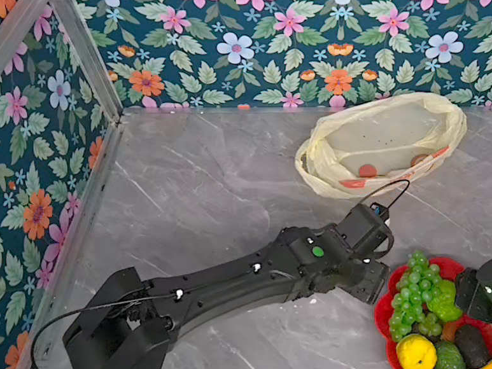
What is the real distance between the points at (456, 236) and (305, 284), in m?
0.530
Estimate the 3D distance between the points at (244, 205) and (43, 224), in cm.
41.8
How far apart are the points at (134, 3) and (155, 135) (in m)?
0.327
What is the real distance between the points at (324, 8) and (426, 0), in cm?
22.7
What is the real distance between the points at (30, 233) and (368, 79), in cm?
83.2
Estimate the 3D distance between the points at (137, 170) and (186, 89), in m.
0.247
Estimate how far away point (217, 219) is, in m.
1.027
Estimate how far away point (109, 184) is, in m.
1.098
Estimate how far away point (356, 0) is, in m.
1.028
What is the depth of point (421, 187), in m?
1.079
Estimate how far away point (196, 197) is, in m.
1.066
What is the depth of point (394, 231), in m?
1.000
